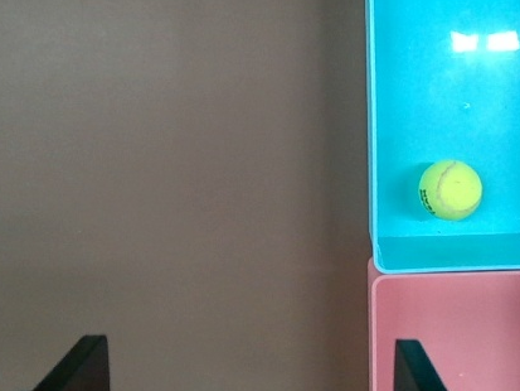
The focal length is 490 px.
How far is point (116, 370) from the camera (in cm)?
61.1
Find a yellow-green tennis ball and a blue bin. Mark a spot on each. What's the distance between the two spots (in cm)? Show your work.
Yellow-green tennis ball: at (448, 188), depth ~ 51.0 cm
Blue bin: at (486, 82), depth ~ 55.8 cm
Offset across the image ~ 13.4 cm
Depth offset = 55.8 - 51.0 = 4.8 cm
Total distance = sqrt(offset across the image**2 + depth offset**2) = sqrt(13.4**2 + 4.8**2) = 14.2 cm
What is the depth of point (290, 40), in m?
0.555
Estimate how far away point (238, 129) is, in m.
0.569
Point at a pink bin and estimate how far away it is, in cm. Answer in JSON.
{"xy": [486, 360], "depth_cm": 59.5}
